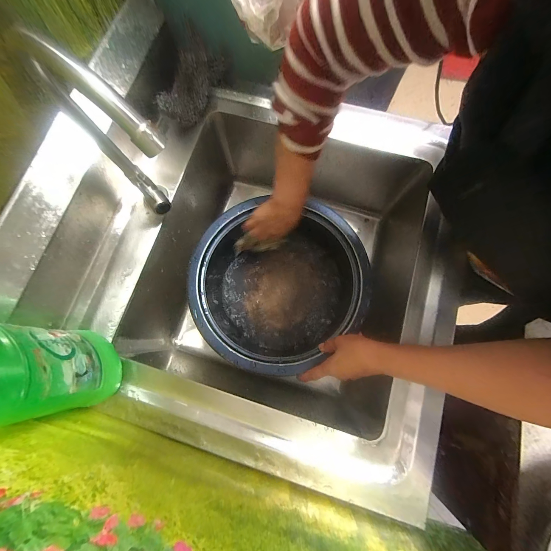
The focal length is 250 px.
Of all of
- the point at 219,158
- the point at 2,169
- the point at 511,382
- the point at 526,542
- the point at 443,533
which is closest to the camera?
the point at 511,382

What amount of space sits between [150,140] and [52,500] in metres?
0.301

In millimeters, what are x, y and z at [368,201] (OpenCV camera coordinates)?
(220, -174, 600)

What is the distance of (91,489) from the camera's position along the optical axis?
0.229m

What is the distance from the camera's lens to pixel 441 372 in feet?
0.935

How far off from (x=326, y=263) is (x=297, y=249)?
75 millimetres

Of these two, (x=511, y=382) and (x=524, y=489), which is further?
(x=524, y=489)

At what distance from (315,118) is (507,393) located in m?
0.358

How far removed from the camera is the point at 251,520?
0.254 m

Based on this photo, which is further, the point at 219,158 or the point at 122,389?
the point at 219,158

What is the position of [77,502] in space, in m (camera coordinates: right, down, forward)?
(-0.165, 0.190, 0.213)

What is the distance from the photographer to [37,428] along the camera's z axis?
28.3 cm

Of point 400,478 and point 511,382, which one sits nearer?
point 511,382

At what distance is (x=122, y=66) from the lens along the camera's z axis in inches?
14.87

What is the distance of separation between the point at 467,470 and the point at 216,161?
80.6cm

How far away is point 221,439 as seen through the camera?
0.356 m

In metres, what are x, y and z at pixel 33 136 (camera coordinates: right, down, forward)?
(-0.299, -0.172, 0.315)

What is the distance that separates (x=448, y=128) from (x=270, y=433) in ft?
1.853

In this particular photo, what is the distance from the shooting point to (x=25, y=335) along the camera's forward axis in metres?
0.260

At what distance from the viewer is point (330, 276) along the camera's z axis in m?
0.578

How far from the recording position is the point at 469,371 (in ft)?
0.877

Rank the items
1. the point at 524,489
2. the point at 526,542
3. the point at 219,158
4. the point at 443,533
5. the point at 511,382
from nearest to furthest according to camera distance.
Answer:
1. the point at 511,382
2. the point at 443,533
3. the point at 526,542
4. the point at 524,489
5. the point at 219,158

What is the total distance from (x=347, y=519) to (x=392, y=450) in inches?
3.80
